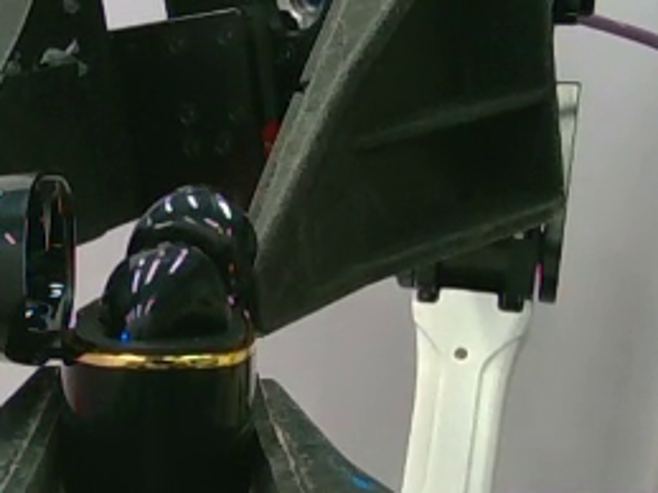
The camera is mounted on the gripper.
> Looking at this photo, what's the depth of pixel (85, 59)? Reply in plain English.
239 mm from the camera.
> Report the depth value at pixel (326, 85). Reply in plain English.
Estimated at 166 mm.
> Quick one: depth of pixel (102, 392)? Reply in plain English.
Roughly 104 mm.
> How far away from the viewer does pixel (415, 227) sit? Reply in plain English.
188 mm, roughly.
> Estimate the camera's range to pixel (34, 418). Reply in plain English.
That's 116 mm.
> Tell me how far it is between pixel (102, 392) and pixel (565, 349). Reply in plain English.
Close to 752 mm.
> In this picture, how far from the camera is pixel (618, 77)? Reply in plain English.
Its depth is about 778 mm.
